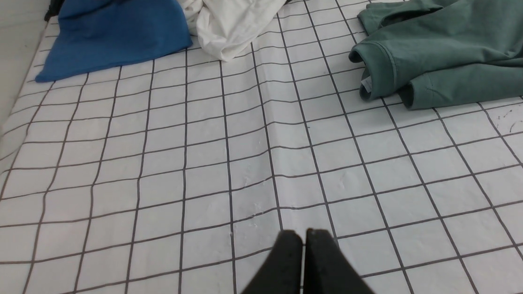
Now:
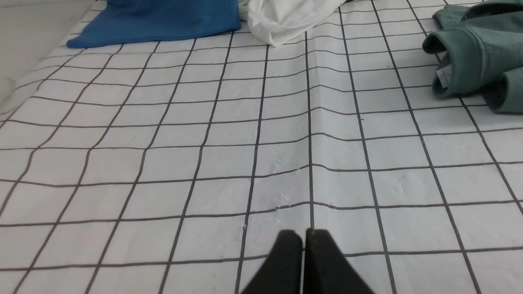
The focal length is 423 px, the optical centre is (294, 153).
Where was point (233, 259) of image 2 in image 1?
[228, 260]
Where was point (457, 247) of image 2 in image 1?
[383, 226]
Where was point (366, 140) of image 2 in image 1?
[313, 146]
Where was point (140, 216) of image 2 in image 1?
[148, 237]
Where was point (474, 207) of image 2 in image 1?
[395, 193]
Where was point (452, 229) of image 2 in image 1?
[379, 212]
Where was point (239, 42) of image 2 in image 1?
[194, 60]
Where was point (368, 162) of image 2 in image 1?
[317, 165]
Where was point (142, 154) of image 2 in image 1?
[136, 183]
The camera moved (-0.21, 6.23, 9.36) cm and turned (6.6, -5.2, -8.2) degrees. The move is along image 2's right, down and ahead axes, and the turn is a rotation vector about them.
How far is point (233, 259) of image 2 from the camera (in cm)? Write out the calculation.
Match in image 1: (228, 260)
Lens distortion: small
With the camera's turn undone = (228, 260) rotated by (-6.6, 5.2, 8.2) degrees = (247, 304)
Shift in y = 304 - 259 = 45 px
Pixels from centre = 304 - 153 = 151 px
Depth = (focal length · move down - pixels from centre · move ahead) / shift = (423 · 6.23 - 151 · 9.36) / 45 = (2635.29 - 1413.36) / 45 = 1221.93 / 45 = 27.2 cm
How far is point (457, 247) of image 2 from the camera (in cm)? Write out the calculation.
Match in image 1: (383, 226)
Lens distortion: small
With the camera's turn undone = (383, 226) rotated by (-6.6, 5.2, 8.2) degrees = (411, 295)
Shift in y = 295 - 247 = 48 px
Pixels from centre = 295 - 153 = 142 px
Depth = (focal length · move down - pixels from centre · move ahead) / shift = (423 · 6.23 - 142 · 9.36) / 48 = (2635.29 - 1329.12) / 48 = 1306.17 / 48 = 27.2 cm
